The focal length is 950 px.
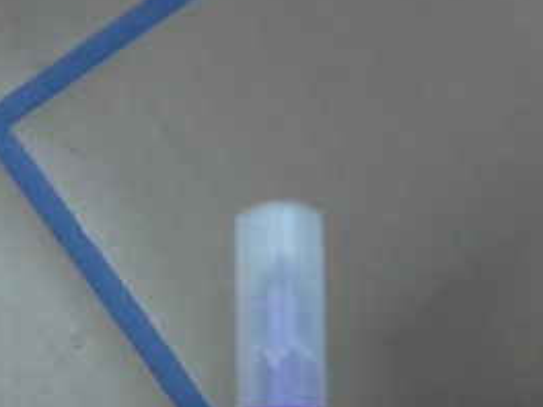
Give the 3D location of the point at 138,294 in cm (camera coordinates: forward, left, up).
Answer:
(33.5, 4.7, -3.3)

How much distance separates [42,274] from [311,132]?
10.9cm

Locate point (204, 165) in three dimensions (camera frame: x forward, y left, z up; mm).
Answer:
(341, 24, 14)

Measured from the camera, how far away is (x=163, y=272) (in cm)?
33.6

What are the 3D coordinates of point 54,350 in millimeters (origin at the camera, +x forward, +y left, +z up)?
(331, 77, -52)

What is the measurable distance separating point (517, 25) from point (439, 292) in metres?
0.10

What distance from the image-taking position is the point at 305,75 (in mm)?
346

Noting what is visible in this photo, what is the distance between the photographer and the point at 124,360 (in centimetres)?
33.1

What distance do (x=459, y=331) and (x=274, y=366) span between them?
0.18 meters

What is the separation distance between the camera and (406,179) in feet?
1.12

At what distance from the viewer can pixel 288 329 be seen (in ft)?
0.55

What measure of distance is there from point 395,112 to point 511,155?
43 mm

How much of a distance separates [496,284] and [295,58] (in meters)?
0.11

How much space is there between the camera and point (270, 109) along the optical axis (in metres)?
0.34

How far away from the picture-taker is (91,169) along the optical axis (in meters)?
0.34

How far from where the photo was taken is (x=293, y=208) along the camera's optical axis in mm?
180

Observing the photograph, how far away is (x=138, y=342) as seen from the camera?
332mm

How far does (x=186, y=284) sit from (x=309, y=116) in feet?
0.24
